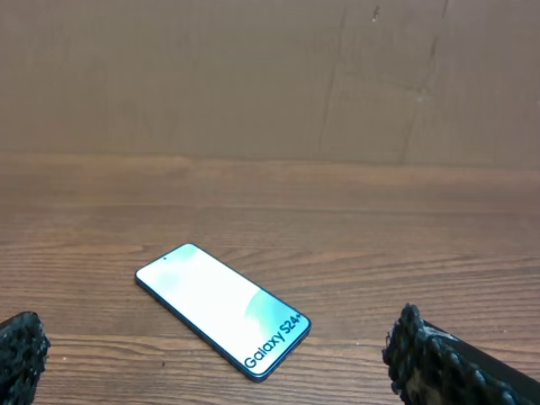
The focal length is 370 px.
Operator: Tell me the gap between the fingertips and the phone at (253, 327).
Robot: Approximately 21.4 cm.
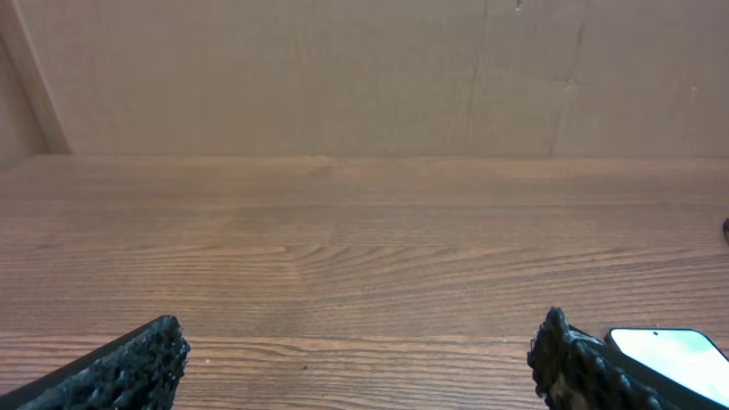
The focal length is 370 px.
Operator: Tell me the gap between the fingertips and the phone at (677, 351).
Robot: Approximately 30.8 cm.
